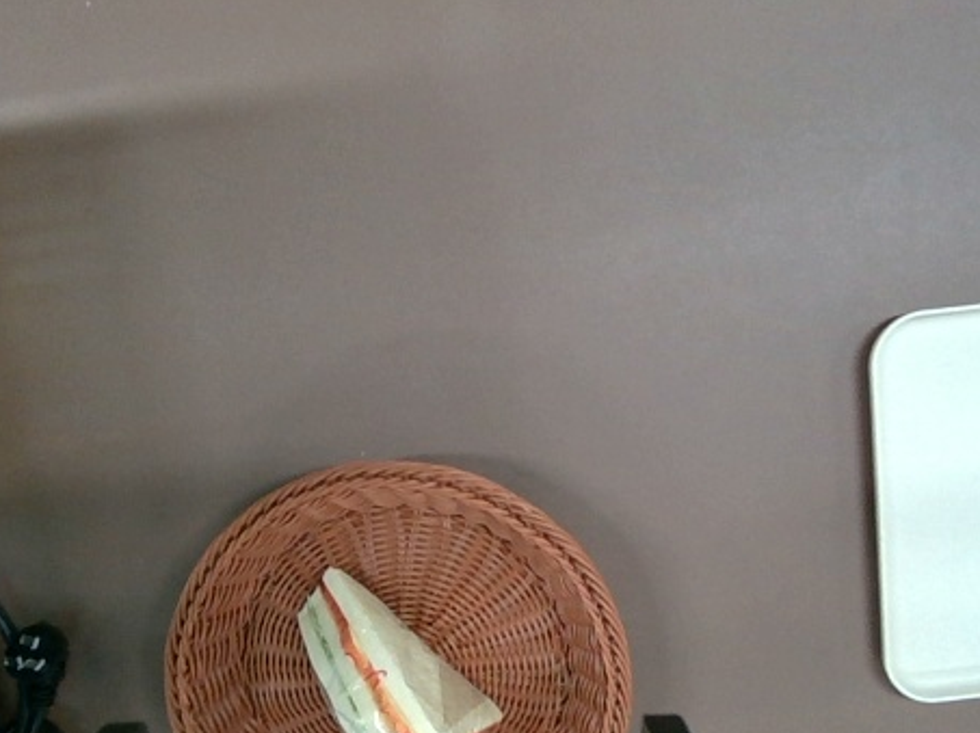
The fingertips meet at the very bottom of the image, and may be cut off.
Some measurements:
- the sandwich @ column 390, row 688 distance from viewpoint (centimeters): 47.8
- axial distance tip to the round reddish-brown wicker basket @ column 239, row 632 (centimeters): 37.7
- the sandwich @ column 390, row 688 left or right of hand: left
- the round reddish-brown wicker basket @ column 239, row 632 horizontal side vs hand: left
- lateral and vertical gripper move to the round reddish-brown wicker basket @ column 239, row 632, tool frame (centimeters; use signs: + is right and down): (-16.3, 13.4)
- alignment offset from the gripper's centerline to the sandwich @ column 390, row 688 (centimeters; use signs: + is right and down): (-5.2, 13.6)
